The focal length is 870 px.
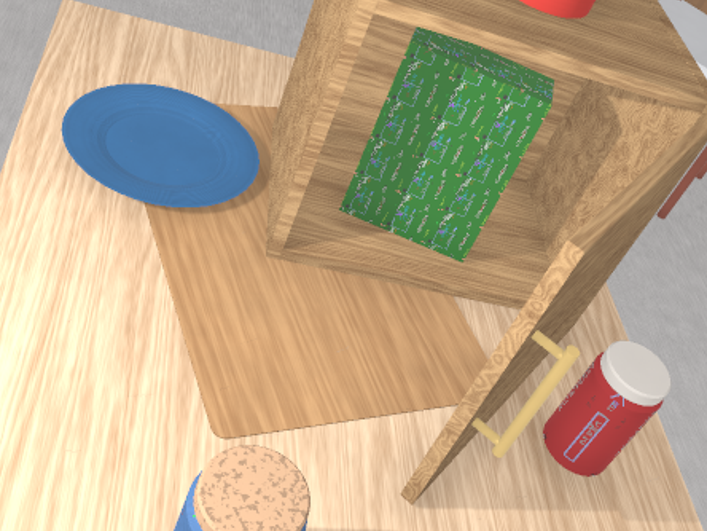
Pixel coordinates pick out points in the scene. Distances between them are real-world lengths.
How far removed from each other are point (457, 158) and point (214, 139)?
296 mm

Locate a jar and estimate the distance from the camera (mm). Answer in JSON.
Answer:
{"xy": [607, 409], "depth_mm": 785}

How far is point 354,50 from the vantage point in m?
0.756

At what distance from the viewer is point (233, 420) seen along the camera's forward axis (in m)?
0.768

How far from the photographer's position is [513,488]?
81.4 cm

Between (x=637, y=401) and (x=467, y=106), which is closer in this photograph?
(x=637, y=401)

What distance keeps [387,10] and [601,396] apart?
1.284 feet

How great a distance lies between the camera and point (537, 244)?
1075 millimetres

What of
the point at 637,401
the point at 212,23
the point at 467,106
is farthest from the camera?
the point at 212,23

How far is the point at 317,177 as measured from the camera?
1.025 metres

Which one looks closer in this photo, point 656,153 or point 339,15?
point 339,15

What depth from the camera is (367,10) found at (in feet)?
2.393

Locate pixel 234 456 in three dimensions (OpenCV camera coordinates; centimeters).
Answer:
(-8.0, 13.0, 60.6)

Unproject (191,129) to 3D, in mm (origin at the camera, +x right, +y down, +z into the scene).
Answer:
(-188, -159, 1028)

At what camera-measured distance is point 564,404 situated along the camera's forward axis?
83.9 centimetres

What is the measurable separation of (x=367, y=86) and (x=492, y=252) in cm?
25.3

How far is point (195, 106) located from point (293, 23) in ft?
5.722

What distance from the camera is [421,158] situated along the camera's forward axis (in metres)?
0.926
